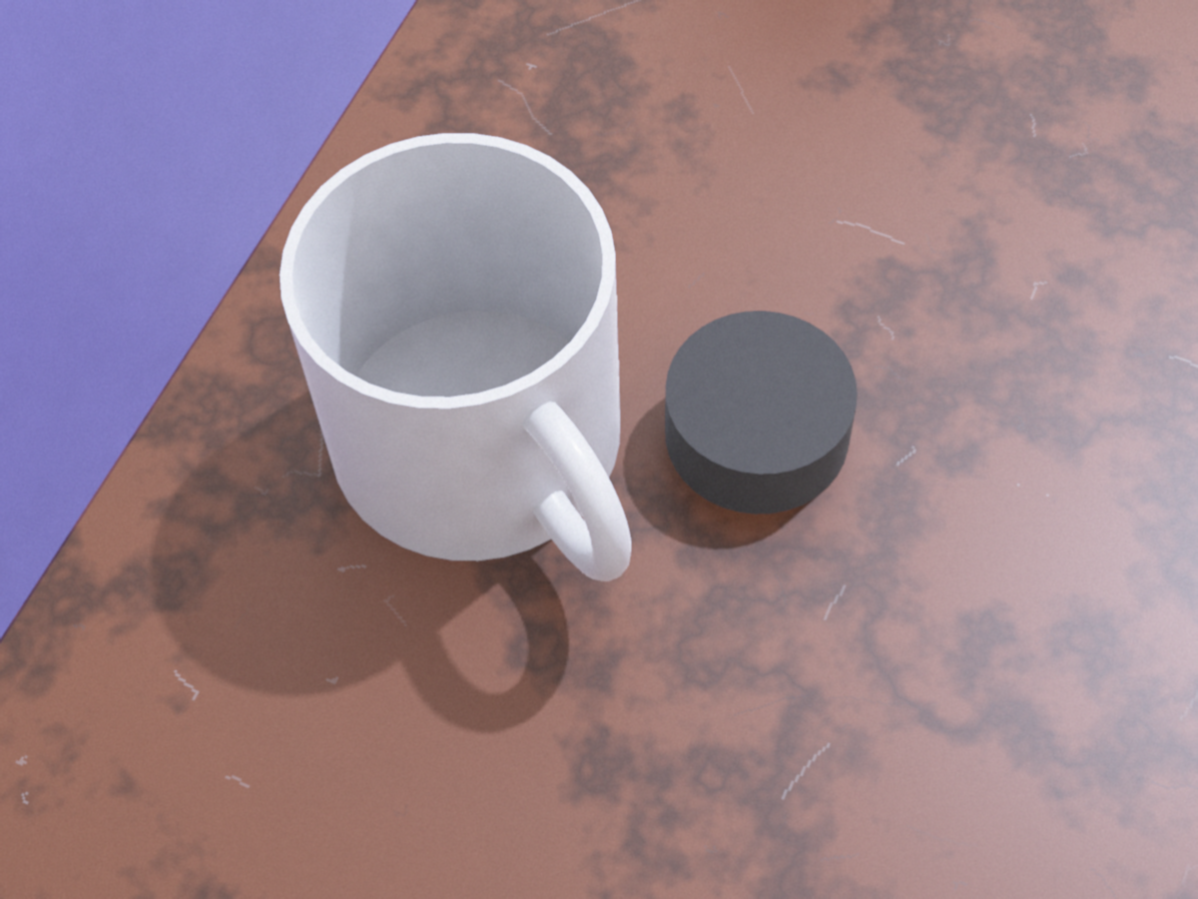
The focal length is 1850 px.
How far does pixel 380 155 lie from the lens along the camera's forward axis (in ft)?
1.599

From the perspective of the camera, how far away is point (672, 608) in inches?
20.13

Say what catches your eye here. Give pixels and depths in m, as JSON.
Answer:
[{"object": "mug", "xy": [457, 317], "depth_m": 0.556}]

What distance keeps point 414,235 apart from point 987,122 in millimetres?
196

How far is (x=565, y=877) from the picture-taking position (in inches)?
18.69

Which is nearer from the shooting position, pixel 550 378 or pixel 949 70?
pixel 550 378

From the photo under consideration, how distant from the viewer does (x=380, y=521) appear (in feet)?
1.695

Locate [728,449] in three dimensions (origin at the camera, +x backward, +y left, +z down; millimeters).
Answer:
(-509, -35, 0)

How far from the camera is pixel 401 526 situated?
0.511 metres

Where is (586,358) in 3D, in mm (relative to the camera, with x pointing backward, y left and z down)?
(-463, 3, -23)

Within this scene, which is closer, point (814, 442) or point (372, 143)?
point (814, 442)

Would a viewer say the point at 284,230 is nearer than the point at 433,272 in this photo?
No

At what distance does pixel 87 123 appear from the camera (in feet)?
2.884

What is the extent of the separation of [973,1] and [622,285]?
163mm

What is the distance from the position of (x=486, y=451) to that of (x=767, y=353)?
98 mm

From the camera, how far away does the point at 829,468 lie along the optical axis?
51.8 cm

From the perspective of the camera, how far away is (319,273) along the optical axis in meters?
0.496

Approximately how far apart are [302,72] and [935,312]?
610 millimetres
